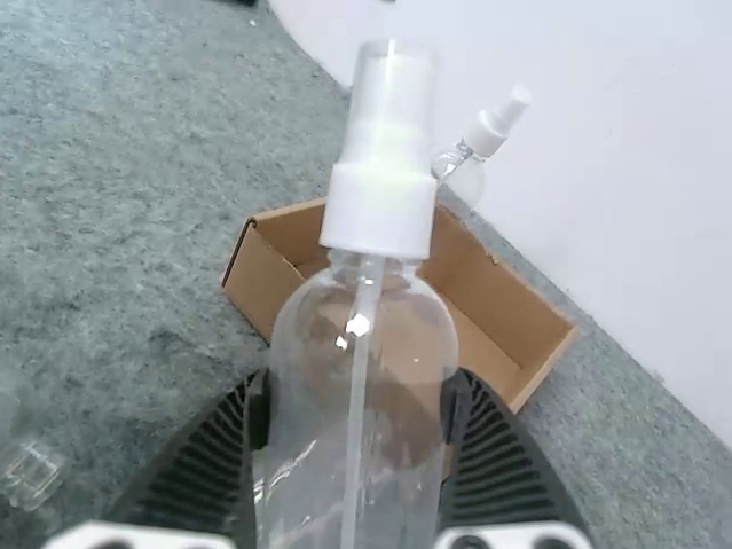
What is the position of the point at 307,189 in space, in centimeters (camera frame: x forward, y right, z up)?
(40.1, -4.5, 6.6)

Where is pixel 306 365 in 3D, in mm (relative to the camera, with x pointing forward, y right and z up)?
(121, -14, -21)

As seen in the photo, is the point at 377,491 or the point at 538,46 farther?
the point at 538,46

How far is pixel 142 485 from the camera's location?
85 millimetres

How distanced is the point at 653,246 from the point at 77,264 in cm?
41.6

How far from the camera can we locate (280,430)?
0.408 ft

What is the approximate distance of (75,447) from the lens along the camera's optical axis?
0.20m

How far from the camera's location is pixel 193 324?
0.27m

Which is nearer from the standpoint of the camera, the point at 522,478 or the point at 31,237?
the point at 522,478

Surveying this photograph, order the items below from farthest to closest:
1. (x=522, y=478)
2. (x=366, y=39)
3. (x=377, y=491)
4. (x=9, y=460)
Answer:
(x=366, y=39) → (x=9, y=460) → (x=377, y=491) → (x=522, y=478)

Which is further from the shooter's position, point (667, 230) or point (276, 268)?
point (667, 230)

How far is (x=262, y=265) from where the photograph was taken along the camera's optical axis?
258 millimetres

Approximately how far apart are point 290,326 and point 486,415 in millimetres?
50

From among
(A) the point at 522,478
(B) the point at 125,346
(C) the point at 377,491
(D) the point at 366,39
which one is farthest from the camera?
(D) the point at 366,39

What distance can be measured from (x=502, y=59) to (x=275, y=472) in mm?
453

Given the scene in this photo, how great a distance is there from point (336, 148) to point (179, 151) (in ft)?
0.50

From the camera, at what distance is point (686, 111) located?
0.39 meters

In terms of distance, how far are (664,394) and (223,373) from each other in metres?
0.37

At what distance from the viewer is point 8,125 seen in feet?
1.00

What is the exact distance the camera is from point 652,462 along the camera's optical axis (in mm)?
363

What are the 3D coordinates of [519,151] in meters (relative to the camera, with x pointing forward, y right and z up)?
(0.482, 0.144, 0.115)

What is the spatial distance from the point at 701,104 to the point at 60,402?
45.1cm

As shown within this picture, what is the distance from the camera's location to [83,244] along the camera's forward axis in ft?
0.88
